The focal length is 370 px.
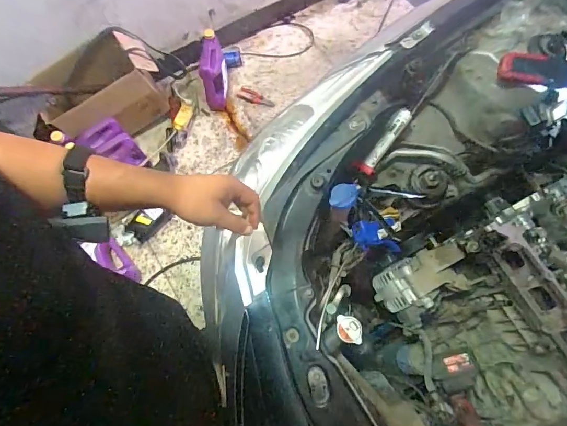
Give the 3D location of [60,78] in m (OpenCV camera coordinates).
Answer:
(-0.981, -0.592, 1.604)

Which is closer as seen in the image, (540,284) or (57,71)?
(540,284)

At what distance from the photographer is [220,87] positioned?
1657 millimetres

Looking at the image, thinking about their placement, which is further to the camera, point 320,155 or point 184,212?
point 320,155

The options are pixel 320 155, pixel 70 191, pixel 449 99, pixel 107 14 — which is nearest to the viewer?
pixel 70 191

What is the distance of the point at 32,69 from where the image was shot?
1.573m

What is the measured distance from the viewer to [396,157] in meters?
0.897

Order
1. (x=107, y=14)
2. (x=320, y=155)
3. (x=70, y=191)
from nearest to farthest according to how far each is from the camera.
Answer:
(x=70, y=191)
(x=320, y=155)
(x=107, y=14)

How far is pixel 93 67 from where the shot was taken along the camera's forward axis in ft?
4.782

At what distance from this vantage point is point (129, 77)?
1446 mm

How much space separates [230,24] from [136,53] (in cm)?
60.1

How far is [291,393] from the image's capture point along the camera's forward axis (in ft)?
2.150

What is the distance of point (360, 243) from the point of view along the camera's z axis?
0.802 meters

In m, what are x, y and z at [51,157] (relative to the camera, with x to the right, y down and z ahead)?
(-0.276, -0.066, 0.436)

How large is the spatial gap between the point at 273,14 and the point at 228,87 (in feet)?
1.568

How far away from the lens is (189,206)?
479mm

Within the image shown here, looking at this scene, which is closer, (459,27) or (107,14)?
(459,27)

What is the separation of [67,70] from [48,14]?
21.9 cm

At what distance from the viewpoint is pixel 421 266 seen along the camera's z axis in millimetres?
847

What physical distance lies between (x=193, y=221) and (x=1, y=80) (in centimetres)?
164.3

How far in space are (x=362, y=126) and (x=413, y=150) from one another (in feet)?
0.646

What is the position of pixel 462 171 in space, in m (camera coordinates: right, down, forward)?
(0.424, -0.098, 0.871)

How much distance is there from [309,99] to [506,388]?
76.8cm
